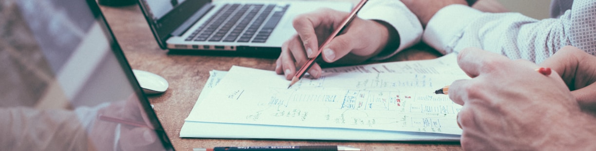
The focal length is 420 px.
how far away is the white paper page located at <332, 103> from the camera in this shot 16.3 inches
